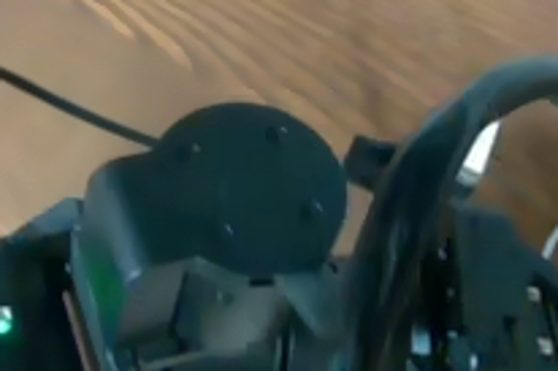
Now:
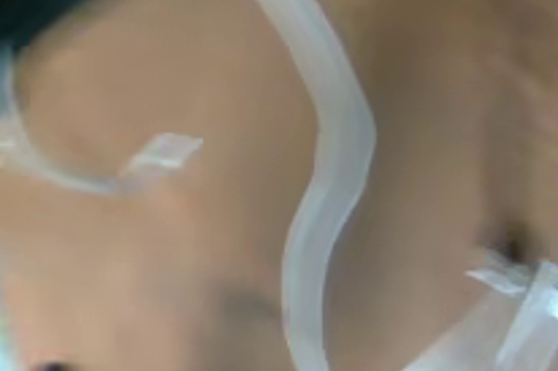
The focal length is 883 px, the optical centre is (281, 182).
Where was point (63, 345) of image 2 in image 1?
out of view
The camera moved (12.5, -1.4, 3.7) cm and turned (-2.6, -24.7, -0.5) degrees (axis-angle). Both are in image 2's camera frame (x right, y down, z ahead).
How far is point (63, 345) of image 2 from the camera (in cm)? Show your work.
In image 1: out of view, so can't triangulate
Depth ≈ 76.2 cm
